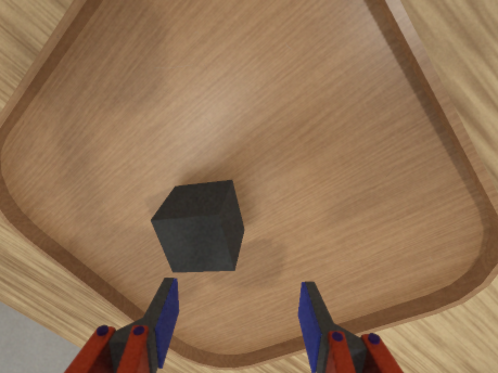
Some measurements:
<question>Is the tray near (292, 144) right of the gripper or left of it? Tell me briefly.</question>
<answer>Measured against the claw, the tray near (292, 144) lies right.</answer>
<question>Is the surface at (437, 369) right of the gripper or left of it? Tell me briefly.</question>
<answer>Measured against the claw, the surface at (437, 369) lies right.</answer>
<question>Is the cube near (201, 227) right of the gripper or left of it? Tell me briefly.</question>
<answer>Measured against the claw, the cube near (201, 227) lies left.</answer>
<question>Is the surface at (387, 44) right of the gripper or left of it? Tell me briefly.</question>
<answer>Measured against the claw, the surface at (387, 44) lies right.</answer>
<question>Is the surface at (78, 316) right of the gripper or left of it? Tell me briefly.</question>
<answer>Measured against the claw, the surface at (78, 316) lies left.</answer>
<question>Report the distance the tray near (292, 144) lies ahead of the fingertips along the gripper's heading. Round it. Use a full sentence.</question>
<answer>Moving straight along its axis, the tool tip reaches the level of the tray near (292, 144) after 0.05 m.</answer>
